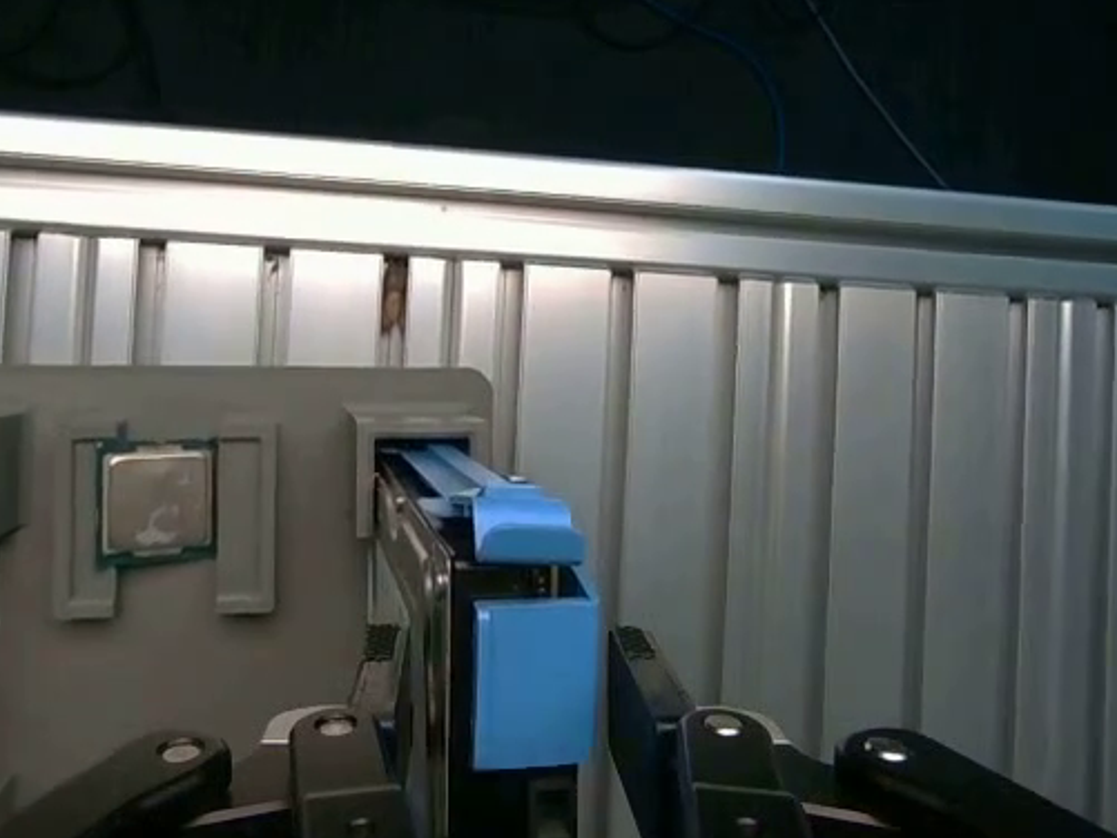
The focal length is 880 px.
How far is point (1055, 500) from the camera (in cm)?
34.1
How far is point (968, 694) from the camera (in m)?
0.332
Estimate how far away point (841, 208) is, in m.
0.325
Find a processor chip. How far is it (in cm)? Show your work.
Location: (159, 500)
Endpoints: (156, 444), (156, 560)
Apparent span = 560 − 444 = 116 px
True span ≈ 3.6 cm
Distance from the camera = focal length × true span / apparent span = 880 × 3.6 / 116 = 27.3 cm
